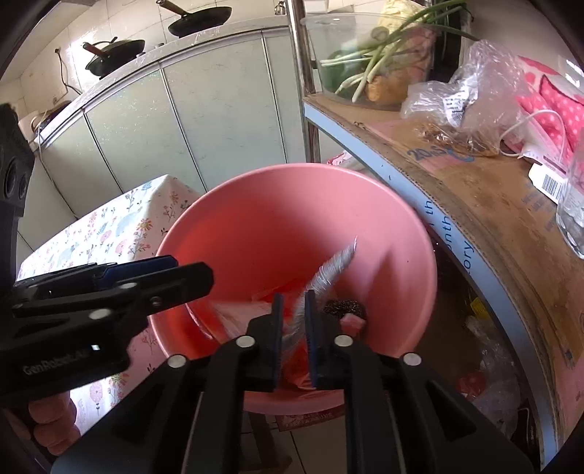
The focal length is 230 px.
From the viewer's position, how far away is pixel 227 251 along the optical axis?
240mm

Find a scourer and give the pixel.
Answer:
[343,308]

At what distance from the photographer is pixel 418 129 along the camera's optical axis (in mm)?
200

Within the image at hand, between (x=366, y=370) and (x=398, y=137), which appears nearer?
(x=366, y=370)

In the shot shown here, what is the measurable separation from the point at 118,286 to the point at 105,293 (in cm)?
1.0

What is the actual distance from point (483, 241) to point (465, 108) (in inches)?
4.61

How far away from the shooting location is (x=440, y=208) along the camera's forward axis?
14.9cm

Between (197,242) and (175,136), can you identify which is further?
(175,136)

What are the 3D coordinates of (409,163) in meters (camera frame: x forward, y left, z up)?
(0.175, -0.105, 0.069)

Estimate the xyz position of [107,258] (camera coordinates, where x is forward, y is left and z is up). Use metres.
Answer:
(0.200, 0.219, -0.021)

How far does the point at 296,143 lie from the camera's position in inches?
36.84

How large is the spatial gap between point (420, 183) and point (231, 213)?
7.37 inches

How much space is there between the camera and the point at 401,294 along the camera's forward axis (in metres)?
0.169

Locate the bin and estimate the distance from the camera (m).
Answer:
(296,226), 0.265 m

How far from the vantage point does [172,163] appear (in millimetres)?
826

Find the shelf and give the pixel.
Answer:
(485, 204)

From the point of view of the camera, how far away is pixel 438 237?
0.171 meters

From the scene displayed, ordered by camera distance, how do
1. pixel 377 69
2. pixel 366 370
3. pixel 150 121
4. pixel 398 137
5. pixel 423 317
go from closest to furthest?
pixel 366 370
pixel 423 317
pixel 398 137
pixel 377 69
pixel 150 121

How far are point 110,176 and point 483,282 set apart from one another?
3.926ft

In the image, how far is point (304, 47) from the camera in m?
0.312
